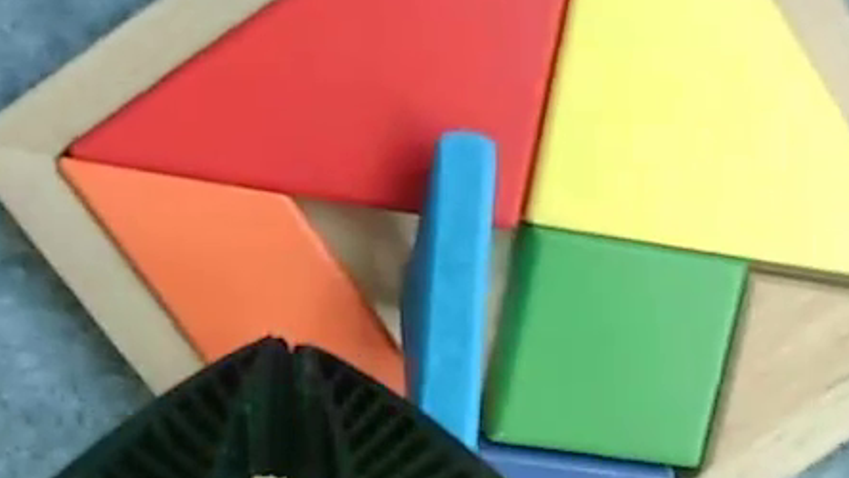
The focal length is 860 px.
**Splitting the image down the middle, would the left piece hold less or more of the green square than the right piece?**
less

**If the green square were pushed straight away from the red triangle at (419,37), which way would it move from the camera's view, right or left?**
right

